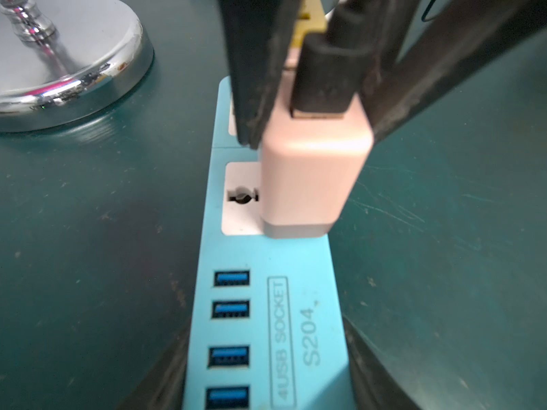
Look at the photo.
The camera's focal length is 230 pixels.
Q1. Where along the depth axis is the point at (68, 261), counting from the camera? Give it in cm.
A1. ~10.7 cm

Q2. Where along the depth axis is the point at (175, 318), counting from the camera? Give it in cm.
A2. ~9.7 cm

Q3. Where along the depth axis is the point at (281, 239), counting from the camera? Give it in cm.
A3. ~8.6 cm

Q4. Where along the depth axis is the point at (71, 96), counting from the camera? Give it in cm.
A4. ~14.9 cm

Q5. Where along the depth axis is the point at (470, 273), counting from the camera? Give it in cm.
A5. ~11.0 cm

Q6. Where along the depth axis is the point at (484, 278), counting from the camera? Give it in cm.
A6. ~10.9 cm

